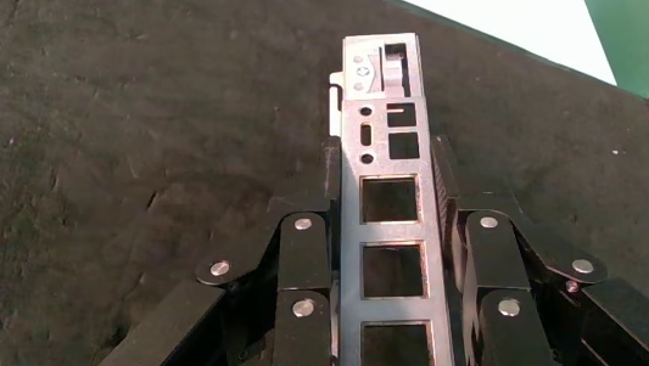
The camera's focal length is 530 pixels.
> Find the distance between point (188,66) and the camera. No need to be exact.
The camera is 19 cm from point (188,66).
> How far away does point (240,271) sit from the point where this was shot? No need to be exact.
I'd estimate 11 cm.
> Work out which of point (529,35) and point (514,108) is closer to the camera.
Looks like point (514,108).
